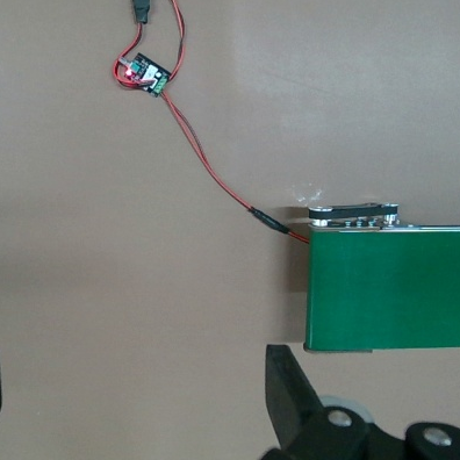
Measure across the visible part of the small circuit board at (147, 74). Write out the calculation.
Actual size ~ 5.0 cm
Endpoints: (130, 63), (164, 86)
Apparent size = sqrt((164 - 130)**2 + (86 - 63)**2) = 41 px
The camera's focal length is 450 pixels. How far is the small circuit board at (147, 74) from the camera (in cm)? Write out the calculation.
Depth = focal length * actual size / apparent size = 450 * 5.0 / 41 = 54.9 cm
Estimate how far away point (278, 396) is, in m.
0.13
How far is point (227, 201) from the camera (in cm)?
59.2
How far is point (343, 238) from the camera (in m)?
0.54
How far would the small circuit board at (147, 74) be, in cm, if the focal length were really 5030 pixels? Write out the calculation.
Depth = focal length * actual size / apparent size = 5030 * 5.0 / 41 = 613.4 cm
